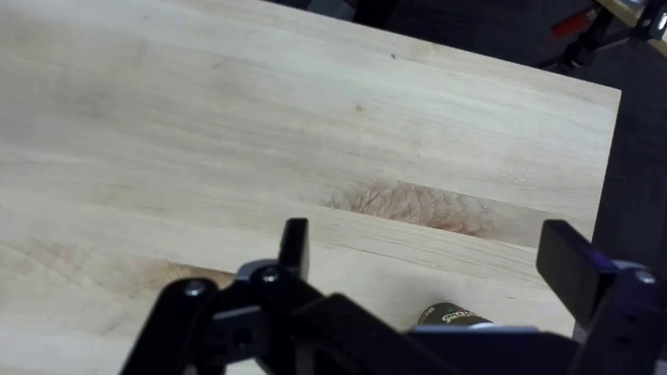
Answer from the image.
Depth to the spot at pixel [631, 166], please.
A. 56.1 inches
B. 28.4 inches
=> A. 56.1 inches
Depth reading at the spot at pixel [589, 146]?
A. 18.6 inches
B. 11.0 inches
=> A. 18.6 inches
Which is farther away in this picture, the spot at pixel [400, 19] or the spot at pixel [588, 19]?
A. the spot at pixel [588, 19]
B. the spot at pixel [400, 19]
=> B. the spot at pixel [400, 19]
How far is the spot at pixel [588, 19] from the spot at pixel [242, 132]?
A. 9.5 inches
B. 40.3 inches
C. 19.6 inches
=> C. 19.6 inches
Work out how far the spot at pixel [162, 55] is from the camera's viewpoint.
A. 17.0 inches
B. 8.5 inches
=> A. 17.0 inches
Depth of the spot at pixel [318, 223] from the viewer?
A. 35.6 inches
B. 72.1 inches
C. 146.1 inches
D. 17.6 inches
=> D. 17.6 inches
